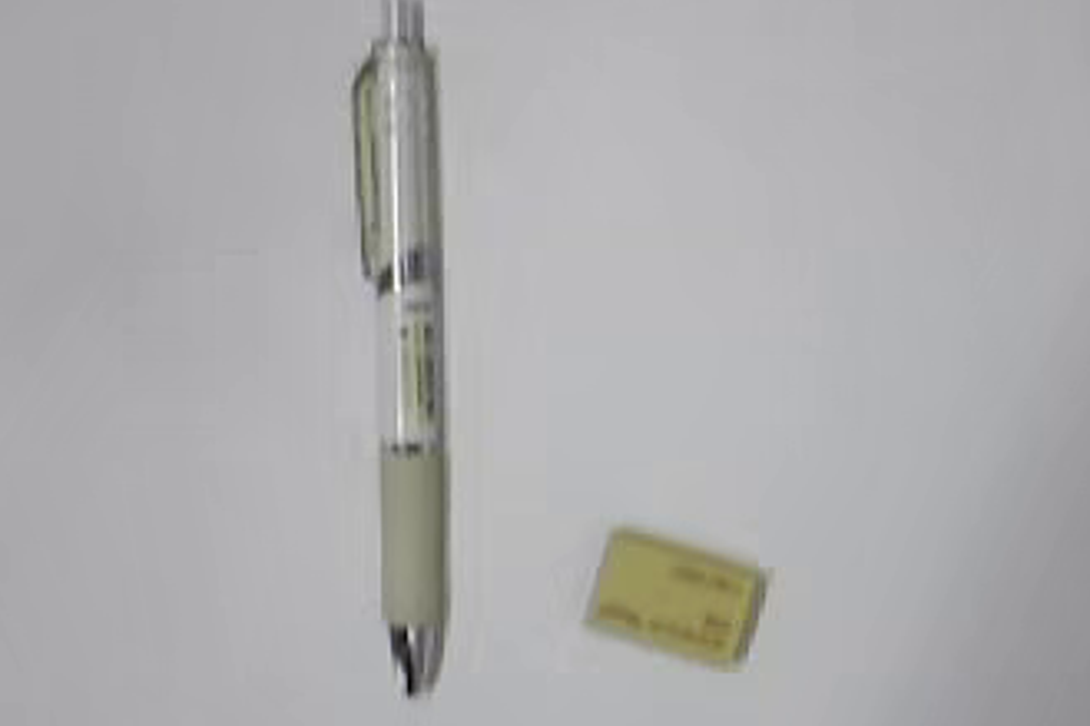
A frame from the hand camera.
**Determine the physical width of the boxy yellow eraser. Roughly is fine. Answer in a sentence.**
It measures about 2 cm.

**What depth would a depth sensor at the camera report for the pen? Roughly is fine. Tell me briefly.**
Depth: 32 cm.

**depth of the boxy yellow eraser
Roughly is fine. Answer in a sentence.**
It's 33 cm away.

